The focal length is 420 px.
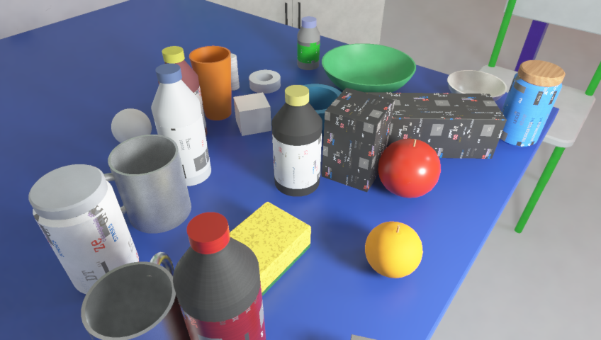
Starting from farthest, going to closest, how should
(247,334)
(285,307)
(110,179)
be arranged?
(110,179)
(285,307)
(247,334)

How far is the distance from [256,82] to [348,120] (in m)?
0.318

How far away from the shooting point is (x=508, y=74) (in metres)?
1.756

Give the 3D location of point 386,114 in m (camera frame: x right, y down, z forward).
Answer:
(0.113, -0.073, 0.551)

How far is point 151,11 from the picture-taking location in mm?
1142

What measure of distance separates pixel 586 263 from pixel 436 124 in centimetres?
136.5

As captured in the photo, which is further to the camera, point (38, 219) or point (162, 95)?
point (162, 95)

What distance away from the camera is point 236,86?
31.94 inches

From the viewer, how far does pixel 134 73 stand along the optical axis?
2.850 ft

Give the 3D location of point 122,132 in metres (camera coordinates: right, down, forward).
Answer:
(-0.271, -0.058, 0.638)

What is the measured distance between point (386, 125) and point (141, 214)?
0.338 m

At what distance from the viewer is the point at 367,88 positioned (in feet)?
2.417

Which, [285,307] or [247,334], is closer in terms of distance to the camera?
[247,334]

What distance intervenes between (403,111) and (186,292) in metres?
0.428

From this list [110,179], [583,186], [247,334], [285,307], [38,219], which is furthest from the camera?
[583,186]

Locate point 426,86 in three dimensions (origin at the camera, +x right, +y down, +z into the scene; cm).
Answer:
(25.0, -16.7, 83.4)

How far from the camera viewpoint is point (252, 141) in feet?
2.262

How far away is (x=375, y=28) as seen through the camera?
6.669 ft

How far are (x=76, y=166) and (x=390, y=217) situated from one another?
37.9 centimetres

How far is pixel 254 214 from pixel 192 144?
0.137m

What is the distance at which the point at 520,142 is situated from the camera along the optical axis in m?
0.669

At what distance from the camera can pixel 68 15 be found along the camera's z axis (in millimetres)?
1097
